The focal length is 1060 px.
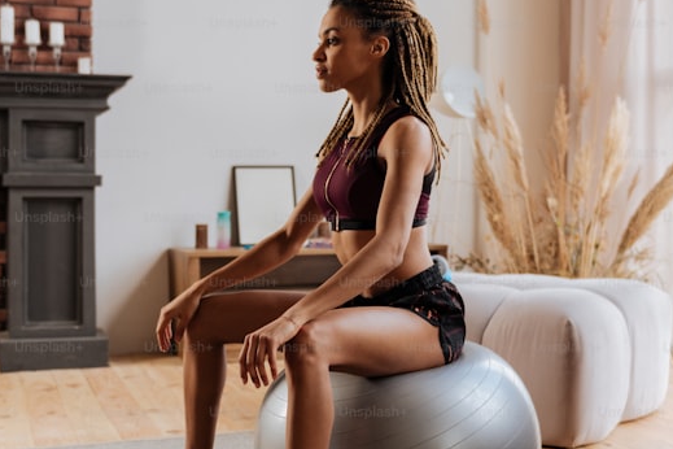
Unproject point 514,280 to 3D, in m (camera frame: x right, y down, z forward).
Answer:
(0.60, 0.19, 3.58)

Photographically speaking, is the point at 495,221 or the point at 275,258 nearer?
the point at 275,258

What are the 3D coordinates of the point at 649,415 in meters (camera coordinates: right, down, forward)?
(1.03, 0.63, 3.47)

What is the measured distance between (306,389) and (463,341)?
0.45 meters

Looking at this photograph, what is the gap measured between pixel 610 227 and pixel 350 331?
3433mm

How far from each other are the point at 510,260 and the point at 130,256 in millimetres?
1772

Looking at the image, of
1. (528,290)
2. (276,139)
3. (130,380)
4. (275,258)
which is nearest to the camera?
(275,258)

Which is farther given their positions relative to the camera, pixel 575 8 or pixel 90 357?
pixel 575 8

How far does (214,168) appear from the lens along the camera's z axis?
16.6 feet

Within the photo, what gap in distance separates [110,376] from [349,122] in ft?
7.81

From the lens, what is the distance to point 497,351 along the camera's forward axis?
3.16m

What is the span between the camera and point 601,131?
5261 millimetres

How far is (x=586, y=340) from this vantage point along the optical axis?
2994 mm

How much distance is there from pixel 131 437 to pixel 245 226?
1.91 metres

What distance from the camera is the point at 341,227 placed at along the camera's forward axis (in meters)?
2.11

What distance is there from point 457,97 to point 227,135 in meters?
1.20

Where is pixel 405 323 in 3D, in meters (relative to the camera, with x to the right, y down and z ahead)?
(0.13, 0.19, 1.98)

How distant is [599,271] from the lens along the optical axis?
14.0ft

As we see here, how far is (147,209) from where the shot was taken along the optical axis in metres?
4.95

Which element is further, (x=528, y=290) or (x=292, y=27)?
(x=292, y=27)

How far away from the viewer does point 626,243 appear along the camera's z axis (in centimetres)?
425

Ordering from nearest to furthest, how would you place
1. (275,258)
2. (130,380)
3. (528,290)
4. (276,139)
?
(275,258), (528,290), (130,380), (276,139)

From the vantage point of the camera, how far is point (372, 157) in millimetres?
2054
